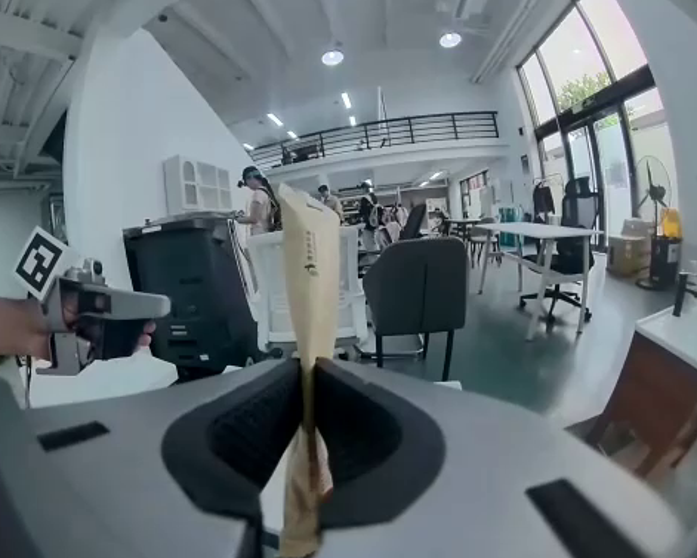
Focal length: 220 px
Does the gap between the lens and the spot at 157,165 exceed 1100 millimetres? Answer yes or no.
yes
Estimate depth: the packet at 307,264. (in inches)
4.8 inches or so.
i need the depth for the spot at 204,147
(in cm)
Approximately 229.7 centimetres.
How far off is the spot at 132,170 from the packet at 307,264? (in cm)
It comes to 256.5 centimetres.
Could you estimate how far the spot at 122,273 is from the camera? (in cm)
82.5 centimetres from the camera.
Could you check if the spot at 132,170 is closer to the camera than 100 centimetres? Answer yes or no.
no
